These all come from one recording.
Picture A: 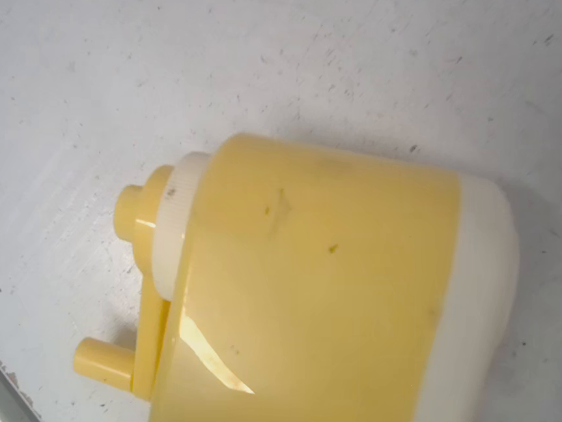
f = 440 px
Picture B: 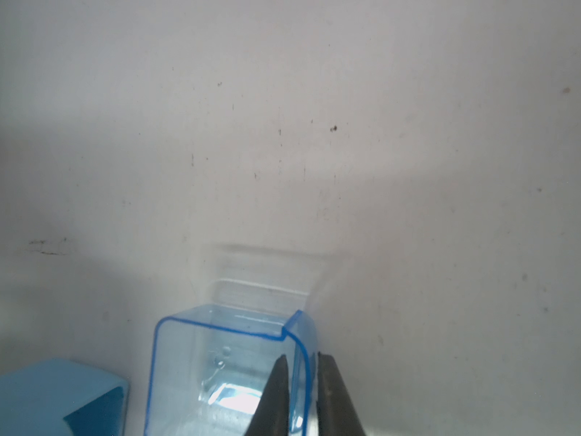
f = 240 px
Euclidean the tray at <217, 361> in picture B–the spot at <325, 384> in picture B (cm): 6.3
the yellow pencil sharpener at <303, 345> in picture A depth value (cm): 8.0
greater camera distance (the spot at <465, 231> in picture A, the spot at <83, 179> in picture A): spot at <83, 179> in picture A
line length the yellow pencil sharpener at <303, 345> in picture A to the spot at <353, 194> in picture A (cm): 2.8
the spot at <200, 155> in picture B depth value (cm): 12.7
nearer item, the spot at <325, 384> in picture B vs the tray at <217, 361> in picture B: spot at <325, 384> in picture B
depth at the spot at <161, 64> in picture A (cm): 13.4
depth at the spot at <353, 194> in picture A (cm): 8.8
